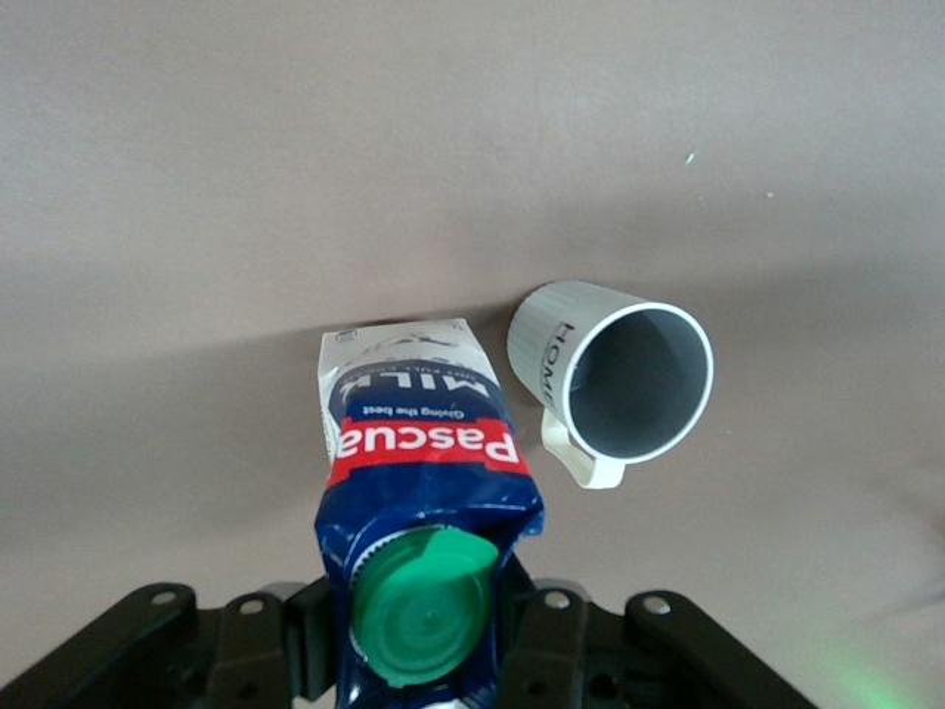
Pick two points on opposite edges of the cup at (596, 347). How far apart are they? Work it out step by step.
Actual size ≈ 11.4 cm
Edge pixels: (552, 284), (666, 449)
Size in the image = √((666 − 552)² + (449 − 284)²) = 201 px
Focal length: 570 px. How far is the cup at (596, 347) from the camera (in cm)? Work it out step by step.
Distance = focal length × actual size / size in the image = 570 × 11.4 / 201 = 32.3 cm
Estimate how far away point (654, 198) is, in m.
0.35
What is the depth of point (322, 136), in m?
0.30
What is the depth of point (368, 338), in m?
0.29
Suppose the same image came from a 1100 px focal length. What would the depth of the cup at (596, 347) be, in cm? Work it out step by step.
Distance = focal length × actual size / size in the image = 1100 × 11.4 / 201 = 62.4 cm
